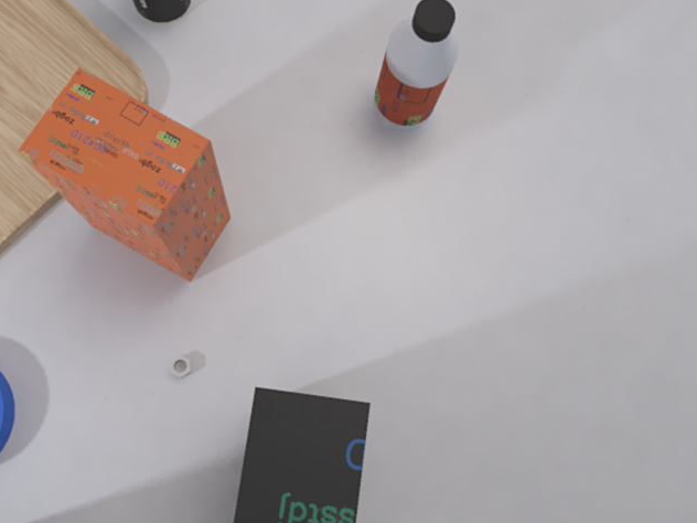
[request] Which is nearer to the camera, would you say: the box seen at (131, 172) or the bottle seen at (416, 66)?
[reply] Of the box seen at (131, 172) and the bottle seen at (416, 66), the camera is closer to the box.
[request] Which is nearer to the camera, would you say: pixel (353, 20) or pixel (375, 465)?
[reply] Of pixel (353, 20) and pixel (375, 465), the camera is closer to pixel (375, 465).
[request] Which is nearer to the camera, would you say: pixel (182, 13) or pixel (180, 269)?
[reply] Of pixel (182, 13) and pixel (180, 269), the camera is closer to pixel (180, 269).
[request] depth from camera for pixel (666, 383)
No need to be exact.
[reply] The distance between the lens and pixel (666, 383) is 610 millimetres.
